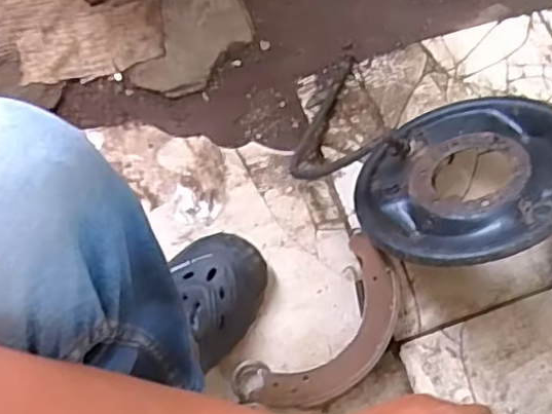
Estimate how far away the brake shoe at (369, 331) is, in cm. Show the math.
Edges: (378, 249), (243, 403)
Actual span across the view ≈ 23.4 cm
Span in pixels = √((378 - 243)² + (403 - 249)²) = 205 px
Focal length ≈ 620 px
Depth = focal length × actual span / span in pixels = 620 × 23.4 / 205 = 70.8 cm
